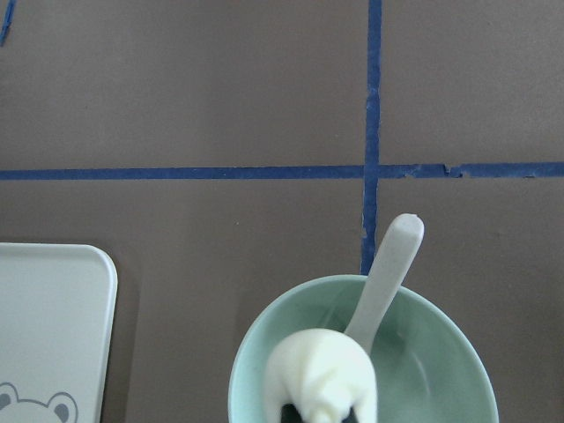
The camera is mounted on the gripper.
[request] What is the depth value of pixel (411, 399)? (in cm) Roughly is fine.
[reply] 24 cm
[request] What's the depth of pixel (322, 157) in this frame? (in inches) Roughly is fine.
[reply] 12 in
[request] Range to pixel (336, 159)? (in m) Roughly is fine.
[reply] 0.30 m
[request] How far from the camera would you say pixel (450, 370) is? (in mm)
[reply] 217 mm
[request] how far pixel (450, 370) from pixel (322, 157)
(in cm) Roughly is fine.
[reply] 16 cm
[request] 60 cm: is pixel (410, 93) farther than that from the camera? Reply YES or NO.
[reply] NO
